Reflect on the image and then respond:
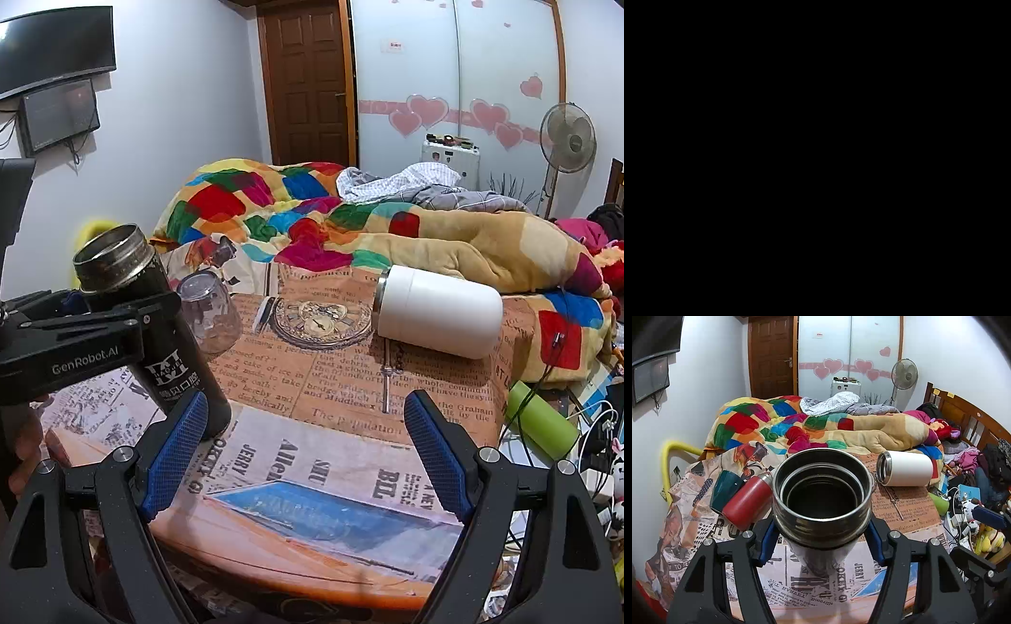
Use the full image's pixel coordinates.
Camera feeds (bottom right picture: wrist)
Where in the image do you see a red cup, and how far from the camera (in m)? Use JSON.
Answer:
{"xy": [746, 503], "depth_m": 0.238}

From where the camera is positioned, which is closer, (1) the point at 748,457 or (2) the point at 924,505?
(2) the point at 924,505

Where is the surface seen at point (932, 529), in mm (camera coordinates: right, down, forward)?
(251, 138, 237)

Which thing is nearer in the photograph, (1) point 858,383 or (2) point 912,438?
(2) point 912,438

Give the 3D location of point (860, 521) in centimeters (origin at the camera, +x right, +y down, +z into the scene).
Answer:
(2.3, 3.1, 7.9)

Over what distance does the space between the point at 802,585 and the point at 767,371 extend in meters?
2.85

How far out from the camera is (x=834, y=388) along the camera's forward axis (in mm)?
1578

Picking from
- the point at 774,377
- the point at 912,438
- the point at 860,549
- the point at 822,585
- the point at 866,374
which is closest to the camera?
the point at 822,585

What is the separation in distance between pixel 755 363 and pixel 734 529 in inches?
110.64

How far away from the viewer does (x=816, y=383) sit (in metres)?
1.80

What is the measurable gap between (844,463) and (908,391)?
217.2cm

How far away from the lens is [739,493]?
0.25m

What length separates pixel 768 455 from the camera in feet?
1.60

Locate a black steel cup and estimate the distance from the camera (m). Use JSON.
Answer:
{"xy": [822, 501], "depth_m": 0.127}

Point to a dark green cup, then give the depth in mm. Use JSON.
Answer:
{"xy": [724, 491], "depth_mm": 244}

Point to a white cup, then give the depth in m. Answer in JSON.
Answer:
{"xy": [904, 469], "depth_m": 0.280}

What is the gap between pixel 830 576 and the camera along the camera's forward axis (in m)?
0.19

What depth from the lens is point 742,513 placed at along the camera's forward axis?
8.92 inches

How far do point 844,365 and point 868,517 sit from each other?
215.4 cm

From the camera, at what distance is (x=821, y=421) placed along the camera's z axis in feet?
2.46

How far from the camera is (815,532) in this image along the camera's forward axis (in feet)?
0.23
